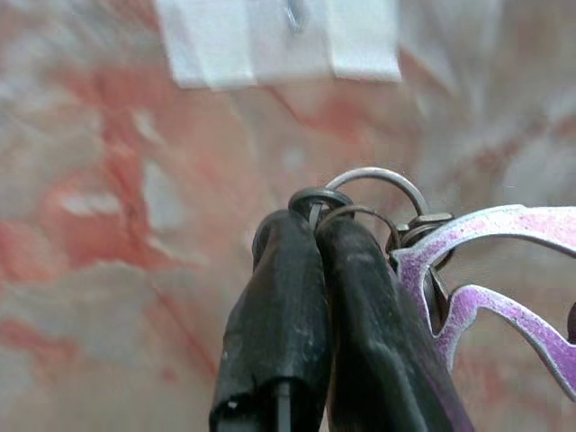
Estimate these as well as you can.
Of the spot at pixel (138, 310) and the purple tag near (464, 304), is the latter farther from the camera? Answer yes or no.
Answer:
No
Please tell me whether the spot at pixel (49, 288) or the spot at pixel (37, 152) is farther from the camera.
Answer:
spot at pixel (49, 288)
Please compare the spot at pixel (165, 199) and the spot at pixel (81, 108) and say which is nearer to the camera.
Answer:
spot at pixel (81, 108)
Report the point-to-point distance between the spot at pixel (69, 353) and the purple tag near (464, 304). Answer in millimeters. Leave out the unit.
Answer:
203
